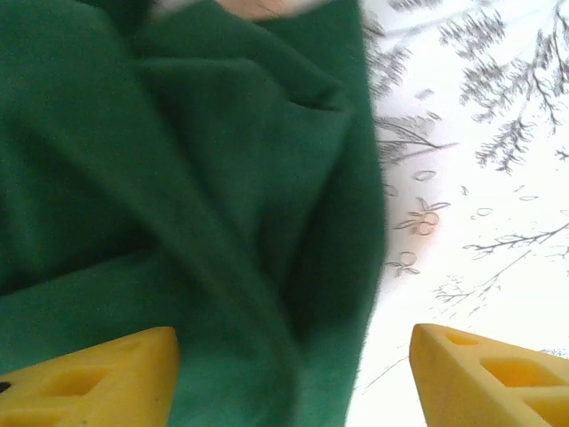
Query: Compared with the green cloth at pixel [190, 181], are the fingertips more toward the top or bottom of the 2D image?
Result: bottom
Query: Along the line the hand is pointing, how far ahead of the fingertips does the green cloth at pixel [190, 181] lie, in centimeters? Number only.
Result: 1.8
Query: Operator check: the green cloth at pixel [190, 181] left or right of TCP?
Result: left
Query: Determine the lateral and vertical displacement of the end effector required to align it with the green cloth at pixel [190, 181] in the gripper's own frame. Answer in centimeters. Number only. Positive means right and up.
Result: -2.8, 3.9
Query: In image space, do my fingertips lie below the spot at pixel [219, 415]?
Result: no
